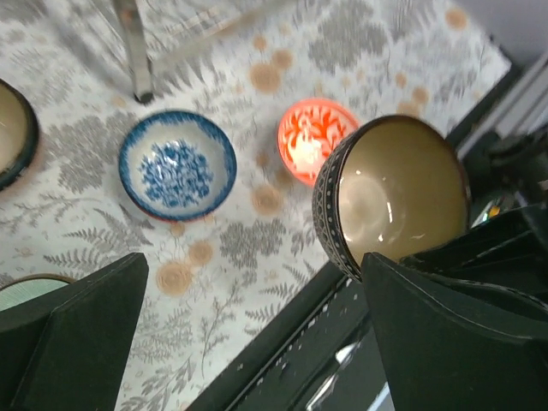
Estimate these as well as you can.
**quick check: the orange-red bowl located at 317,122 left or right of the tool tip**
Hmm, right.

**How far do the fingertips need to slide left or right to match up with the blue-and-white bowl located at 178,163?**
94 mm to the left.

**how far ahead of the gripper tips is the orange-red bowl located at 317,122 along its axis**
309 mm.

**What's the approach distance from the fingertips to the blue-and-white bowl located at 178,163?**
Close to 232 mm.

